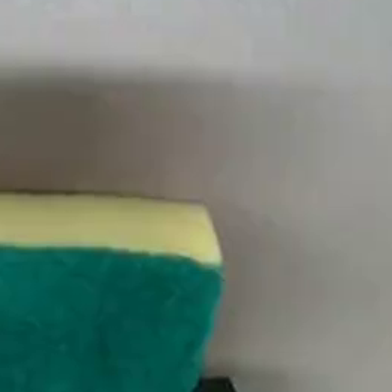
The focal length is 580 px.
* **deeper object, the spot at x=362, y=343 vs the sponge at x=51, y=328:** spot at x=362, y=343
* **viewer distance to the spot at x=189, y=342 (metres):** 0.119
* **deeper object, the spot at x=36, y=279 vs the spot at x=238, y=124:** spot at x=238, y=124
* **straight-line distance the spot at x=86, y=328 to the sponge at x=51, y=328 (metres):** 0.007
